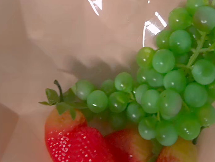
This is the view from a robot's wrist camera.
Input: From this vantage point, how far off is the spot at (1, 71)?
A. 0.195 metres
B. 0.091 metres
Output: A
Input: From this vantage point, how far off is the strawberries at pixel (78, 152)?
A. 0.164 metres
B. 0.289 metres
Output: A
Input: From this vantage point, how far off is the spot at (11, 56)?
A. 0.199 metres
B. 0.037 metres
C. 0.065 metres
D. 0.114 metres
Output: A
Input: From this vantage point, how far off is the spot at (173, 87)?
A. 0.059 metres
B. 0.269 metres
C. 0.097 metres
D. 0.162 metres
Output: D
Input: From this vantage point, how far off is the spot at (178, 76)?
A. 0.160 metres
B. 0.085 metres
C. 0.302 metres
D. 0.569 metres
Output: A
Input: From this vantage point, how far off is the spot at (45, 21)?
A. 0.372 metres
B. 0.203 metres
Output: B
